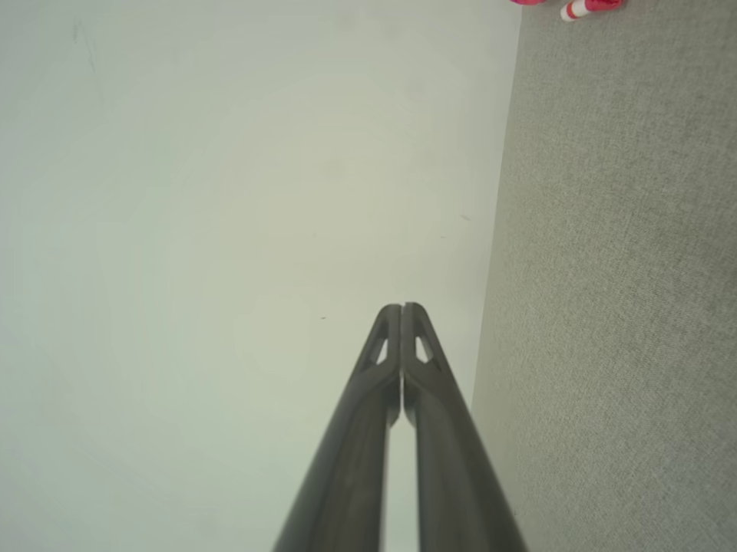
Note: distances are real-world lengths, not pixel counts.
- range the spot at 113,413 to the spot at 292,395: 0.323 m.
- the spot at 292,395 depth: 0.659 m.
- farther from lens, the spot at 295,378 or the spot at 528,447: The spot at 295,378.
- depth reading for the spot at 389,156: 0.568 m.
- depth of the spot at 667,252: 0.154 m.
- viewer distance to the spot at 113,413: 0.693 m.
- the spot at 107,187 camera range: 0.569 m.
